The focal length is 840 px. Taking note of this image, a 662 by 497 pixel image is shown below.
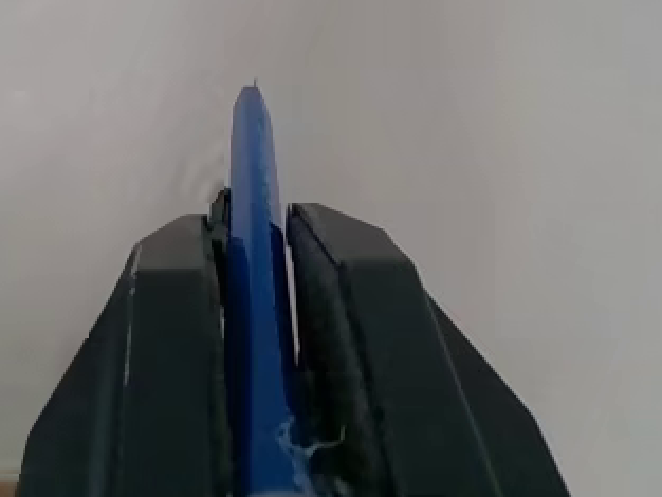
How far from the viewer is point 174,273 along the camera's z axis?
2.94 inches

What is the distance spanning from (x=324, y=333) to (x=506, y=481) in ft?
0.062

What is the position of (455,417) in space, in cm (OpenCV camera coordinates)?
(0.9, 1.3, 6.6)

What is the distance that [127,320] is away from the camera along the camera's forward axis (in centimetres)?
7.0

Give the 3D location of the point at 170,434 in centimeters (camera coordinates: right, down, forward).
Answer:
(-1.2, 1.4, 6.1)

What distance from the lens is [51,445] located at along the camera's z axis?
6.2cm

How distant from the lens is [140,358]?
0.066 metres

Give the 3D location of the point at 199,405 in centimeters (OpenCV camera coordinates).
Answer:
(-1.0, 1.2, 6.3)

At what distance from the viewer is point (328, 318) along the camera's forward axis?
74 millimetres

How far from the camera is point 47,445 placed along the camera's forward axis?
0.203ft

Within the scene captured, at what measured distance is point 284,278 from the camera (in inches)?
3.27

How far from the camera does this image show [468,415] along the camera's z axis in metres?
0.067

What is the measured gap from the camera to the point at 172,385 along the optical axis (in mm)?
64
